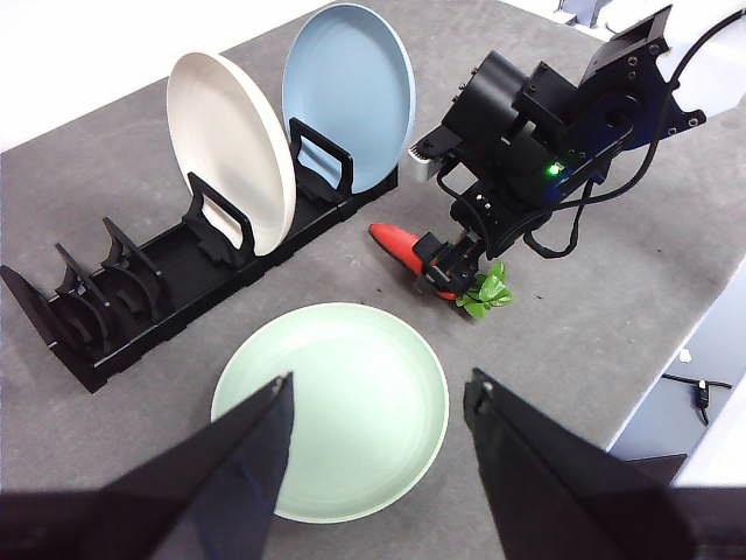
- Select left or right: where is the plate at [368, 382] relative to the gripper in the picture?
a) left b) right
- a) left
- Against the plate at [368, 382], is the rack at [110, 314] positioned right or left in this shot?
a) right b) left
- b) left
